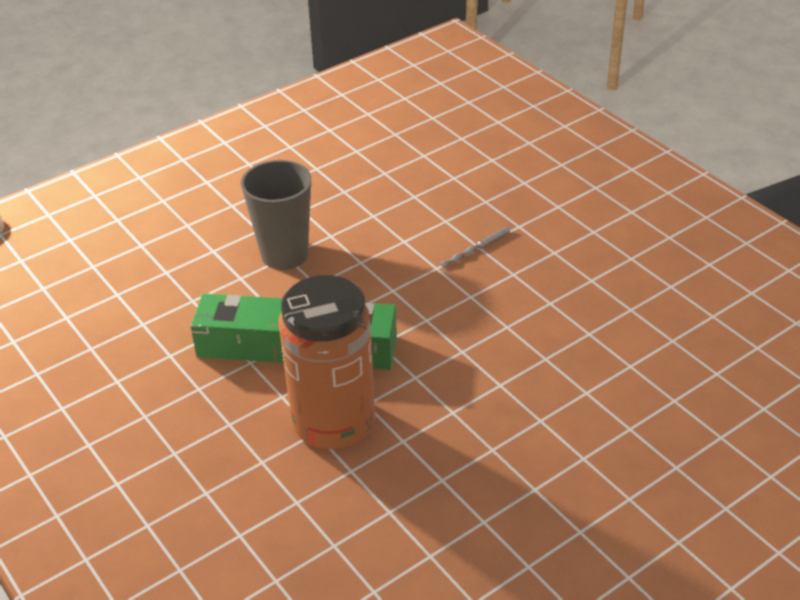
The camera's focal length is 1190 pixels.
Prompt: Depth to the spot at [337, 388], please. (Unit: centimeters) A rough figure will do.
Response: 100 cm.

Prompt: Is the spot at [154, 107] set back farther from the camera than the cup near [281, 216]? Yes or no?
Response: Yes.

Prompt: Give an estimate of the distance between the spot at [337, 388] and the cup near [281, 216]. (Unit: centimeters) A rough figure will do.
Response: 25 cm.

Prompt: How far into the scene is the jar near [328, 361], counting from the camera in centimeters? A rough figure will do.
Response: 98 cm.

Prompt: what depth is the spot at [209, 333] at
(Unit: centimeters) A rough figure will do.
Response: 113 cm.

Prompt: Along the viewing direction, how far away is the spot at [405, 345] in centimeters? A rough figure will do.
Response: 116 cm.

